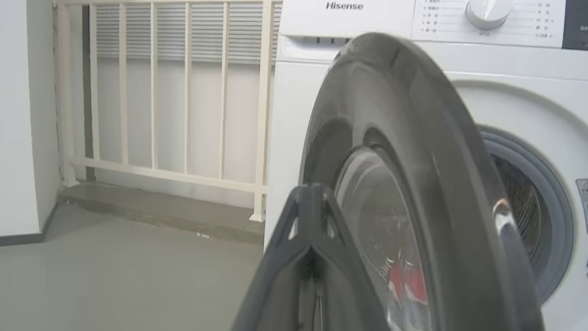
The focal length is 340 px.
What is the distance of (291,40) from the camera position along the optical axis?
537 millimetres

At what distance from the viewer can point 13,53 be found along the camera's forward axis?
1301 millimetres

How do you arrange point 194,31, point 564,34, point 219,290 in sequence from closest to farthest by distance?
point 564,34, point 219,290, point 194,31

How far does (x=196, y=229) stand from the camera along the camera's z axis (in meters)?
1.679

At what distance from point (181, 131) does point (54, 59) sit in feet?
2.494

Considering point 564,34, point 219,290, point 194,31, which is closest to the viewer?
point 564,34

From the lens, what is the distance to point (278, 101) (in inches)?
21.64

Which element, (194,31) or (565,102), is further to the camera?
(194,31)

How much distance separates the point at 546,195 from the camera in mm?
461

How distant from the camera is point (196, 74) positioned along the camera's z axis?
166.0cm

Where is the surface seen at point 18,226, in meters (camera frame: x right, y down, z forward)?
(-1.154, 0.257, 1.421)

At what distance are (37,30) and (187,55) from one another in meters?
0.614

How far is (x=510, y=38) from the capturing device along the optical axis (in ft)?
1.403

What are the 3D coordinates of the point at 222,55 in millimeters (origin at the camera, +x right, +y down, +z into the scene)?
(-329, -508, 1567)

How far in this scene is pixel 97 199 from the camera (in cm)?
183.5

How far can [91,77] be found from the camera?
181.3cm

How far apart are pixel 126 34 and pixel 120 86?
26.7 centimetres

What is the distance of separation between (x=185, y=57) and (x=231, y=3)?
0.336 meters

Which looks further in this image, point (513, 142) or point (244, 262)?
point (244, 262)

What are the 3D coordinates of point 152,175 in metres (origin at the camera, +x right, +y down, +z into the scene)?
(-0.741, 0.059, 1.785)

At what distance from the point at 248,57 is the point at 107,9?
83.2 centimetres

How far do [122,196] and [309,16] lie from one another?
173.1 centimetres

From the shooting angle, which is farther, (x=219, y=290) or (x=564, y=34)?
(x=219, y=290)
